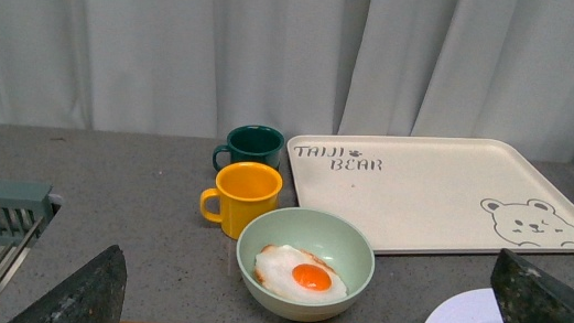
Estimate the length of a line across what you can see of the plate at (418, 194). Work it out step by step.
Physical span ≈ 38.5 cm
Edges: (298, 195), (563, 195)
Span in the image = 563 − 298 = 265 px
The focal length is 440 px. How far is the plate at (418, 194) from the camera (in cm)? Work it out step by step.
Depth = focal length × physical span / span in the image = 440 × 38.5 / 265 = 63.9 cm
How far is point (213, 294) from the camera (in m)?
0.453
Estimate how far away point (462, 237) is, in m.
0.547
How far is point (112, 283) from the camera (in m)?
0.092
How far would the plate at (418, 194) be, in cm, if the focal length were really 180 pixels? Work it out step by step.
Depth = focal length × physical span / span in the image = 180 × 38.5 / 265 = 26.2 cm
